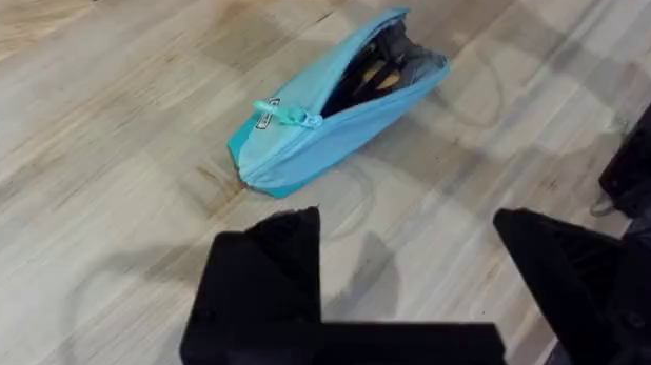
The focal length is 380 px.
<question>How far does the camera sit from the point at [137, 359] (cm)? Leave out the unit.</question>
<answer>31.5</answer>
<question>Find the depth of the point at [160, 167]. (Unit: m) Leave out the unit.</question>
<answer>0.356</answer>
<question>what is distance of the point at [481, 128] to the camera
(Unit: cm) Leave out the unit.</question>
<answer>46.8</answer>
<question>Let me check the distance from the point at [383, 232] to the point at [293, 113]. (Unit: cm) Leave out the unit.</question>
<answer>17.0</answer>
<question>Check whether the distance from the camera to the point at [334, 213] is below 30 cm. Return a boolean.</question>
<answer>False</answer>
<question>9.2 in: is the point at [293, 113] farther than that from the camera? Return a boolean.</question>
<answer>True</answer>
